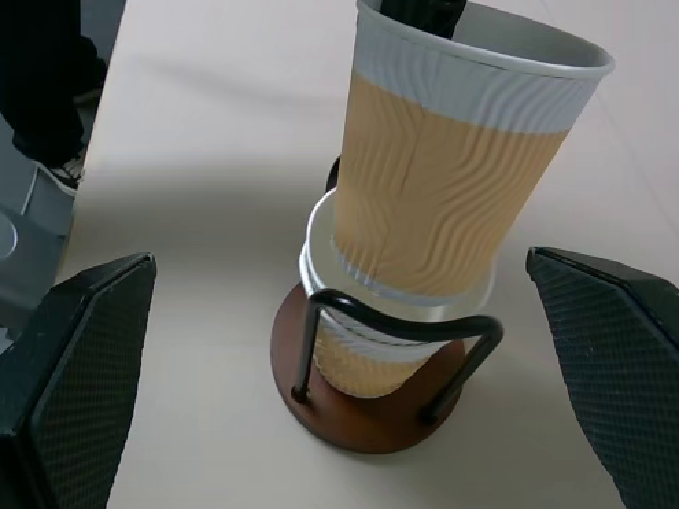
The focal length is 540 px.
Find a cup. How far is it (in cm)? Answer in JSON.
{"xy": [457, 124], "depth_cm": 14.5}
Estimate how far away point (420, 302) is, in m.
0.193
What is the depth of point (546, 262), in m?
0.098
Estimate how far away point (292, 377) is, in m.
0.293
